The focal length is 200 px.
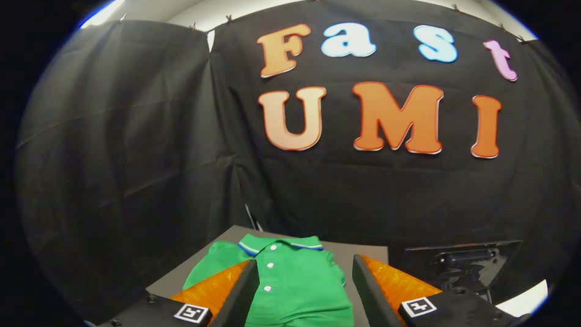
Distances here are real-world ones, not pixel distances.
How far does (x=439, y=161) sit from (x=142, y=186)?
1.31 metres

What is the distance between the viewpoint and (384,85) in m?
0.73

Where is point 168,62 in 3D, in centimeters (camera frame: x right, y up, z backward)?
(-68.8, 66.8, -82.8)

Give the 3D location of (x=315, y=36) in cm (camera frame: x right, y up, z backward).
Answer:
(11.0, 74.9, -82.4)

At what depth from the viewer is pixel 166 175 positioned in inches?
32.81

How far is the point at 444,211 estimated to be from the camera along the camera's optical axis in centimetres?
70.1

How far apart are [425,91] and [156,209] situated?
1.33 m

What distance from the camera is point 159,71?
0.80m

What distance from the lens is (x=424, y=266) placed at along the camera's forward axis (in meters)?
0.33

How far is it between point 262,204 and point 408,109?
3.258ft

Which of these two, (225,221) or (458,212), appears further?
(225,221)

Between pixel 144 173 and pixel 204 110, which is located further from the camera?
pixel 204 110

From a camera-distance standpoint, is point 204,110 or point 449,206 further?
point 204,110

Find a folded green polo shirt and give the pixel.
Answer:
[292, 296]

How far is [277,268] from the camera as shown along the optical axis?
280 millimetres

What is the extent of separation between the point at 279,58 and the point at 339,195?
878 mm

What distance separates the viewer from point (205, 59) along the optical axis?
1.03 metres

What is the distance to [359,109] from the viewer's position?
80.1 cm
